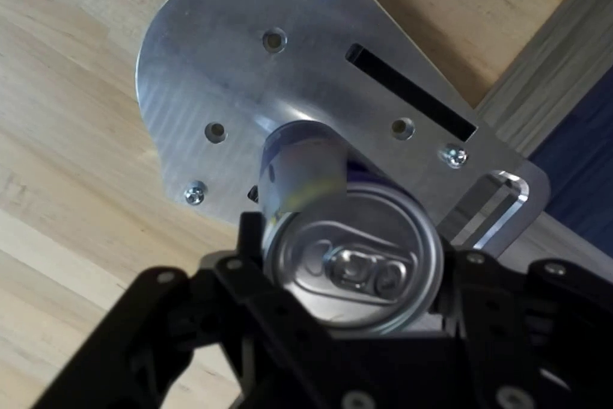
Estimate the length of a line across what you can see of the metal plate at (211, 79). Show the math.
True span ≈ 22.6 cm
Edges: (136, 80), (482, 122)
Apparent span = √((482 - 136)² + (122 - 80)²) = 349 px
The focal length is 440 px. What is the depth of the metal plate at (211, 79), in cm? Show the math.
Depth = focal length · true span / apparent span = 440 · 22.6 / 349 = 28.5 cm
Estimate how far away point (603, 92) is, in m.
0.986
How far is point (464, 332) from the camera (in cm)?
9.0
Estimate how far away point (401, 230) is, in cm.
14.0
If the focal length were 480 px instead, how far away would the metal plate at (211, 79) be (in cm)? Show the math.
Depth = focal length · true span / apparent span = 480 · 22.6 / 349 = 31.1 cm
